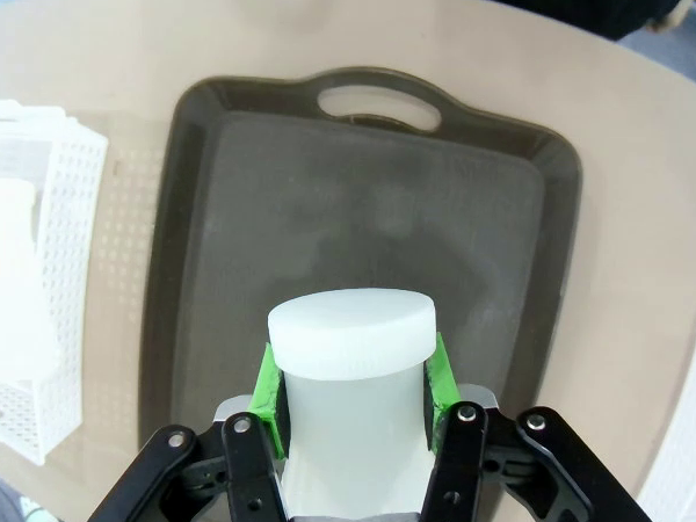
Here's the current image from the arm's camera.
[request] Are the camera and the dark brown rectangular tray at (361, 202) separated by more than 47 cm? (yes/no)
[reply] No
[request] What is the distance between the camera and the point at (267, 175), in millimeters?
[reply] Estimated at 295 mm.
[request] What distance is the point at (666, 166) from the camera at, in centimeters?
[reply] Looks like 26.7 cm.
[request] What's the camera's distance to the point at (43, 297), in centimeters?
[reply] Looks like 26.0 cm.
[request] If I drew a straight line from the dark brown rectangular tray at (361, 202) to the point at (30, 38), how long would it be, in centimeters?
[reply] They're about 41.3 cm apart.
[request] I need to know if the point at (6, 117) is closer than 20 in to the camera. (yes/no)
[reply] Yes
